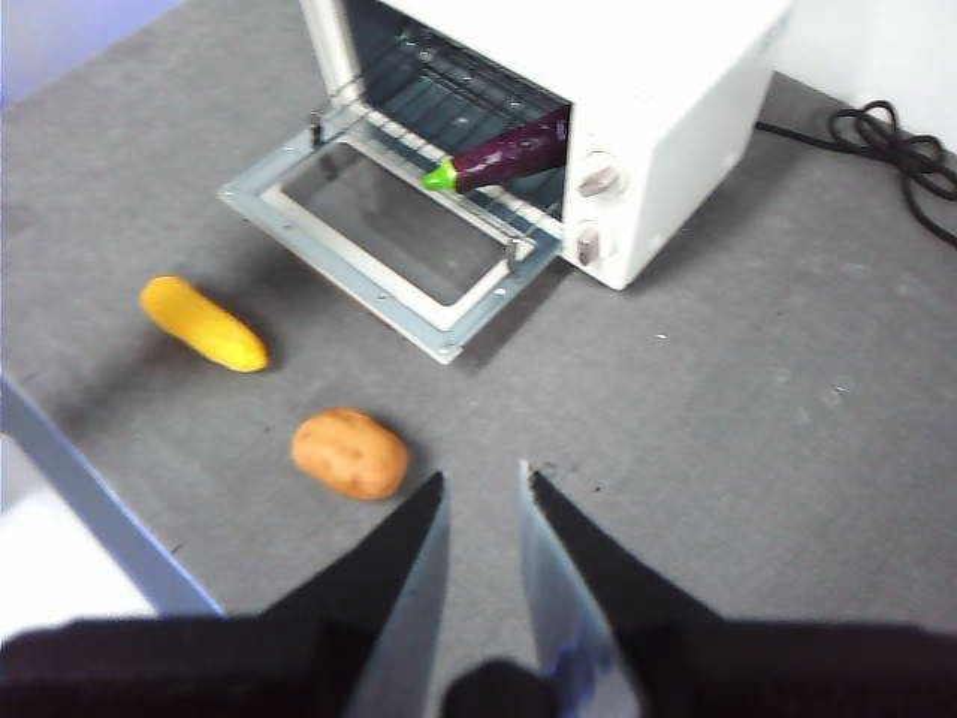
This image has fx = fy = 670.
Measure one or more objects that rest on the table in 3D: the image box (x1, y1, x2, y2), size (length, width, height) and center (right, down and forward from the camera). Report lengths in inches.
yellow banana: [141, 275, 269, 372]; [5.0, 1.6, 1.5]; [-9.3, -0.9, 23.4] in

